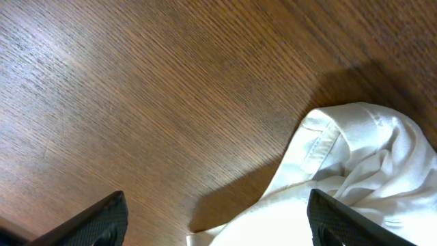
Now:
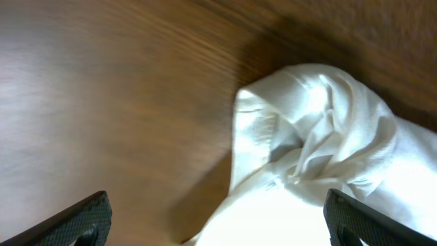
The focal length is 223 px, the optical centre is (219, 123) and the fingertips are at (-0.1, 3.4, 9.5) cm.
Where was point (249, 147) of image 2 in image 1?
[299, 161]
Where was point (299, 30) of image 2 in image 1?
[380, 75]
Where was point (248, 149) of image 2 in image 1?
[298, 162]
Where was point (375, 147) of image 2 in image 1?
[419, 194]
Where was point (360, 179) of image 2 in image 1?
[396, 219]
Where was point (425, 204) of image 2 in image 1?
out of view
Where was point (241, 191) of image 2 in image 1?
[278, 198]
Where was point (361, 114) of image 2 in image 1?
[419, 160]
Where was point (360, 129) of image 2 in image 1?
[414, 173]
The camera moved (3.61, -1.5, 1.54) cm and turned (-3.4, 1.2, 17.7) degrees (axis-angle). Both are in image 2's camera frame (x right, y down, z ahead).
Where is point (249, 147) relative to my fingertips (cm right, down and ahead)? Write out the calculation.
In image 1: (299, 161)
Lens distortion: small
Corrected for the turn = (299, 161) rotated by (3.4, -1.2, -17.7) degrees = (299, 122)
Parallax in x = 299 - 249 = 50 px
Pixels from centre = 299 - 219 = 80 px
Depth = (focal length · move right - pixels from centre · move ahead) / parallax = (223 · 3.61 - 80 · 1.54) / 50 = (805.03 - 123.2) / 50 = 681.83 / 50 = 13.6 cm
Right of the camera = (x - centre x) · depth / focal length = (249 - 219) · 13.6 / 223 = 1.8 cm
Down from the camera = (y - centre y) · depth / focal length = (147 - 123) · 13.6 / 223 = 1.5 cm
Offset = (right, down, depth) - fingertips = (1.8, 1.5, 13.6) - (-0.1, 3.4, 9.5) = (1.9, -1.9, 4.1) cm
Between the fingers? no
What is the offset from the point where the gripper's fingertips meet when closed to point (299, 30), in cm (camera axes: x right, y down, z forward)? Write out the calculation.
In image 1: (380, 75)
Lens distortion: small
Corrected for the turn = (380, 75) rotated by (3.4, -1.2, -17.7) degrees = (352, 15)
Parallax in x = 352 - 299 = 53 px
Pixels from centre = 352 - 219 = 133 px
Depth = (focal length · move right - pixels from centre · move ahead) / parallax = (223 · 3.61 - 133 · 1.54) / 53 = (805.03 - 204.82) / 53 = 600.21 / 53 = 11.3 cm
Right of the camera = (x - centre x) · depth / focal length = (299 - 219) · 11.3 / 223 = 4.1 cm
Down from the camera = (y - centre y) · depth / focal length = (30 - 123) · 11.3 / 223 = -4.7 cm
Offset = (right, down, depth) - fingertips = (4.1, -4.7, 11.3) - (-0.1, 3.4, 9.5) = (4.2, -8.1, 1.8) cm
Between the fingers? no
